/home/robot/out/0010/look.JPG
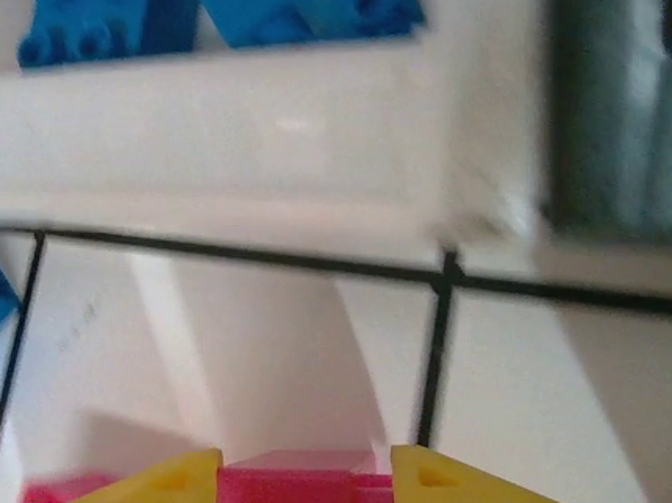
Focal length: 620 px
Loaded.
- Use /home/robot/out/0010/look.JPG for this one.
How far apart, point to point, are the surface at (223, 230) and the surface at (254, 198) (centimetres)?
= 3.9
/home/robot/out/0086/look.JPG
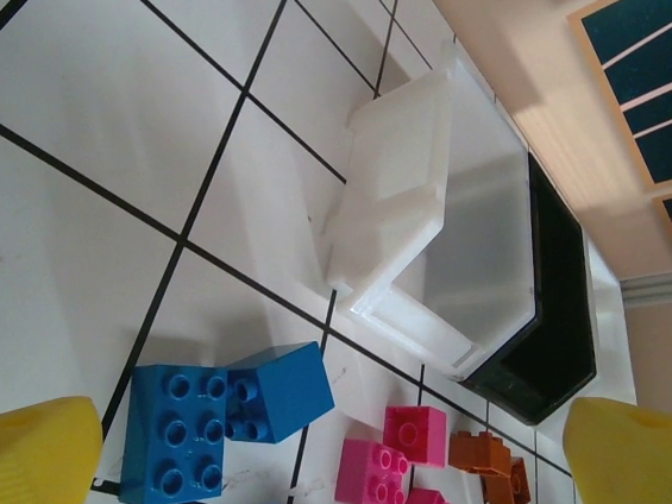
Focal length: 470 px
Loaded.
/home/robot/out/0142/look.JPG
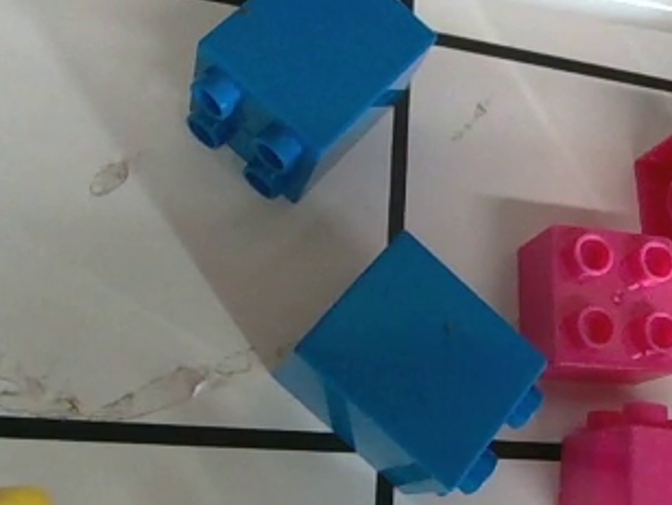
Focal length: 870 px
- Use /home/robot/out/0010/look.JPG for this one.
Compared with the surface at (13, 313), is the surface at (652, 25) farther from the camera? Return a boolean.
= false
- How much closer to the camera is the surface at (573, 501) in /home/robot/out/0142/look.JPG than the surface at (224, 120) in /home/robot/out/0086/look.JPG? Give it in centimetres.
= 6.1
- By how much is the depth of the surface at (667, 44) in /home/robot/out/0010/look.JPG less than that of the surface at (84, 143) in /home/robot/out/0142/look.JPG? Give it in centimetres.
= 12.8
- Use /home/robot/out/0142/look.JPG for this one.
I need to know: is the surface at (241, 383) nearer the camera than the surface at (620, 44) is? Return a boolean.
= true
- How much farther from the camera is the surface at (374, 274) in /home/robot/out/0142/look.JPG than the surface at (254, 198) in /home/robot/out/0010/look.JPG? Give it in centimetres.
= 6.9
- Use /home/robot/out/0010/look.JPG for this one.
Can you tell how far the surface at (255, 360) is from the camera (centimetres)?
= 12.3
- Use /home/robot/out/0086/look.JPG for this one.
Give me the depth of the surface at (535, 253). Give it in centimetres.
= 32.2
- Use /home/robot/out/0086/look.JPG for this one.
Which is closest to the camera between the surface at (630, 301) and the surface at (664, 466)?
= surface at (664, 466)
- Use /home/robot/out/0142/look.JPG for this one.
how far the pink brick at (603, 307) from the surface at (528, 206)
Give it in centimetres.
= 3.6
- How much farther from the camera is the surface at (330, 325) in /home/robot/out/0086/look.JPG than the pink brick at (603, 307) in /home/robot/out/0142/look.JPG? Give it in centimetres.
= 8.7
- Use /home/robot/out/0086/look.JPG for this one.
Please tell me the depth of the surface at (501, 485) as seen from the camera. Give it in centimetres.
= 34.6
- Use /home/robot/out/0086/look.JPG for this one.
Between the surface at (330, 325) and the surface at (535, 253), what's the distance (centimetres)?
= 15.3
